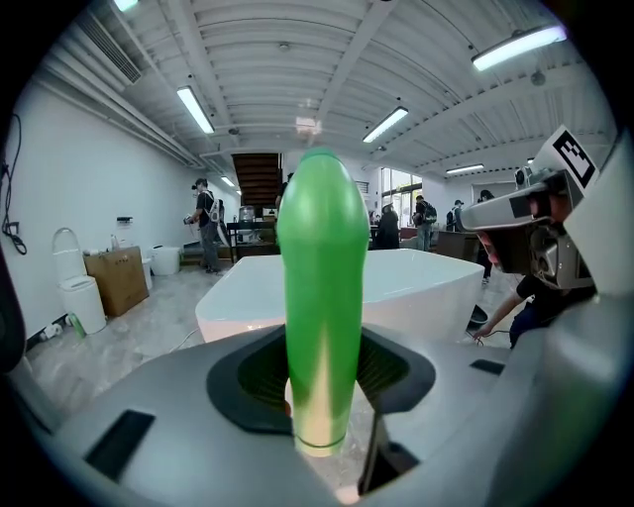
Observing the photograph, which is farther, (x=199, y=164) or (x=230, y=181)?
(x=230, y=181)

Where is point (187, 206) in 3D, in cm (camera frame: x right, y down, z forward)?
(-346.4, -120.9, 313.6)

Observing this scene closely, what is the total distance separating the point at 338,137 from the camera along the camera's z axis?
116.29 inches

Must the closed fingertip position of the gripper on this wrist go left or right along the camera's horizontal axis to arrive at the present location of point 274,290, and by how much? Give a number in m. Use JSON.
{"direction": "left", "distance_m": 0.150}

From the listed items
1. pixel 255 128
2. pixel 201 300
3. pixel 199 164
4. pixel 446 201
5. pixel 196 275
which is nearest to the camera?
pixel 201 300

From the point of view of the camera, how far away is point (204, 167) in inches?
127.63

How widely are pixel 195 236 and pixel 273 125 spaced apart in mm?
3481

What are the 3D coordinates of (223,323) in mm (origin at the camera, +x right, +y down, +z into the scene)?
(-222, 168, 296)

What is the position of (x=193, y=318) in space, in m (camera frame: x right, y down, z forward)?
(-1.107, 0.595, 1.036)

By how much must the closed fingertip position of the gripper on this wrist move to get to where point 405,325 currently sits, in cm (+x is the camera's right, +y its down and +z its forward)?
(30.5, 21.0, 34.8)

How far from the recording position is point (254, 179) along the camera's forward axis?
407.9 cm

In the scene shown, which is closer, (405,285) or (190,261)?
(405,285)

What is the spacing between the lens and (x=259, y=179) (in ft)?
13.520

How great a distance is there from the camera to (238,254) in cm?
316.7

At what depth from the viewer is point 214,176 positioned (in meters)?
4.083

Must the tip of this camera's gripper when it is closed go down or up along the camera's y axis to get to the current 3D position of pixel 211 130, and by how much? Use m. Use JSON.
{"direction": "up", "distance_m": 2.131}

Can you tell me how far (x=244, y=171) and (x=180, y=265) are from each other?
9.852 ft

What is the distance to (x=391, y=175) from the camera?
4.952m

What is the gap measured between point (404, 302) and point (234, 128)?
11.592ft

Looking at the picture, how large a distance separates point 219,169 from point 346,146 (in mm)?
3783

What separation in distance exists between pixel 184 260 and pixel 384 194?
6467mm

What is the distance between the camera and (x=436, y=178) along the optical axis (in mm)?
4391

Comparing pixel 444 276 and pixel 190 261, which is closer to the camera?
pixel 444 276

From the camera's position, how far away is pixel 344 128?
101.76 inches

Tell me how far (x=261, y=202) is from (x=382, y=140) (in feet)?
13.561

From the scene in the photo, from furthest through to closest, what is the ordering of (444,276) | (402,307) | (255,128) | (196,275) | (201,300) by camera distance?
(255,128) → (196,275) → (444,276) → (402,307) → (201,300)

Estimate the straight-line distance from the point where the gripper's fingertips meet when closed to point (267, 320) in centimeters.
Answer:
26.7
